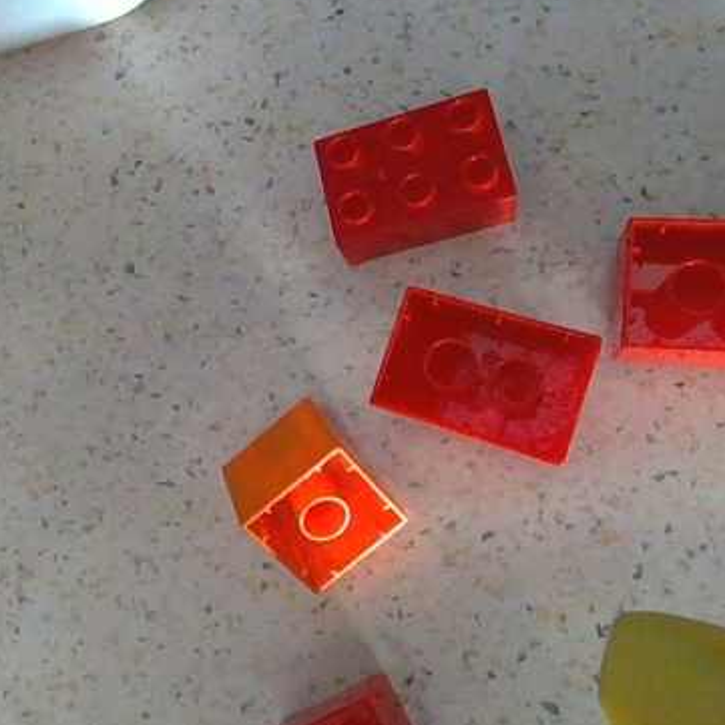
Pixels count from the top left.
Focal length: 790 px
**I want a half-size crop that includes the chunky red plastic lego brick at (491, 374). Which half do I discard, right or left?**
Left

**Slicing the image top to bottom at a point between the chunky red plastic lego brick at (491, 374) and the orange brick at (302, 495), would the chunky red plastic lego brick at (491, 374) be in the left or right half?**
Right

